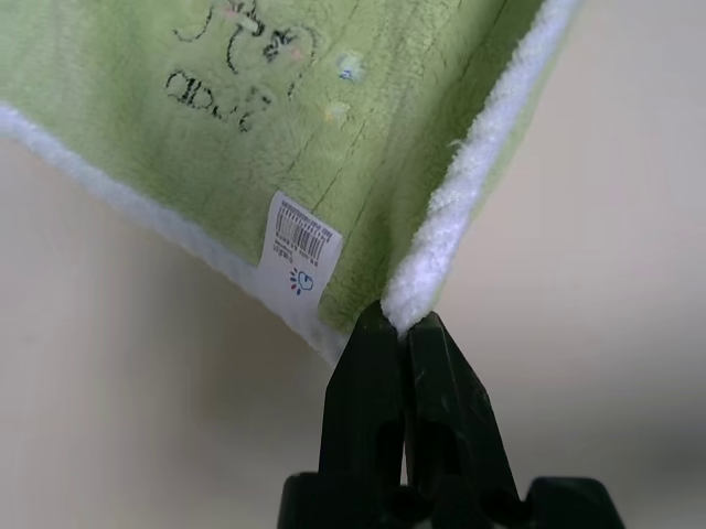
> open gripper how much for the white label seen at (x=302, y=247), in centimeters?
roughly 3cm
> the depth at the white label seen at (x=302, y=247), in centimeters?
roughly 15cm
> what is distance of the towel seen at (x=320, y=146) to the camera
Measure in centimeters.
roughly 15cm
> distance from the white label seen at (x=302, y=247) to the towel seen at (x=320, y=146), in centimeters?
roughly 3cm
